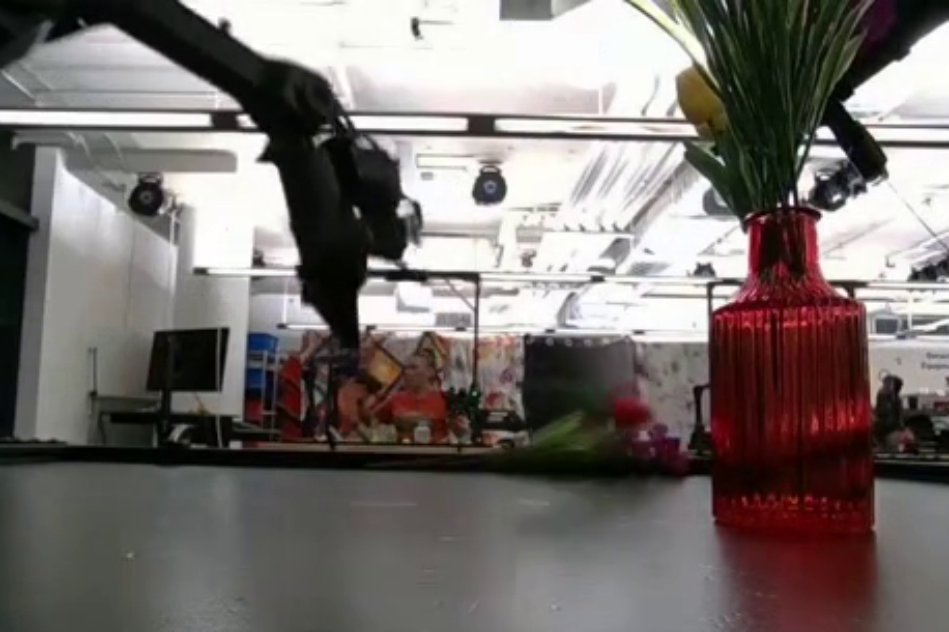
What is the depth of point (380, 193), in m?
0.719
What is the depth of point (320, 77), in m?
0.662
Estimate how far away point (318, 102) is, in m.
0.653
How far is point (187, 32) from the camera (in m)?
0.582
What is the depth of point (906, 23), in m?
0.480
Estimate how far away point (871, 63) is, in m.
0.501
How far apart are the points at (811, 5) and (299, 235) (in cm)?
48.1
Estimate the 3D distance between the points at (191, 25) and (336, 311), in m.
0.276
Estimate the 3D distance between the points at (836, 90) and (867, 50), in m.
0.031
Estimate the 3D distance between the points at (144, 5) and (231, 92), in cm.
10.1
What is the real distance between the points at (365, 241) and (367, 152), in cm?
18.7
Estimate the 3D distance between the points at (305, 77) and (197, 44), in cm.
10.2
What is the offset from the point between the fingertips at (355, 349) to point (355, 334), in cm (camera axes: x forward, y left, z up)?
-0.5, -0.1, 1.4
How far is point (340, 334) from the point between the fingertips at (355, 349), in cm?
2.1
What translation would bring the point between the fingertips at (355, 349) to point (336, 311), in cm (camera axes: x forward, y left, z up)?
-1.2, 1.6, 3.5
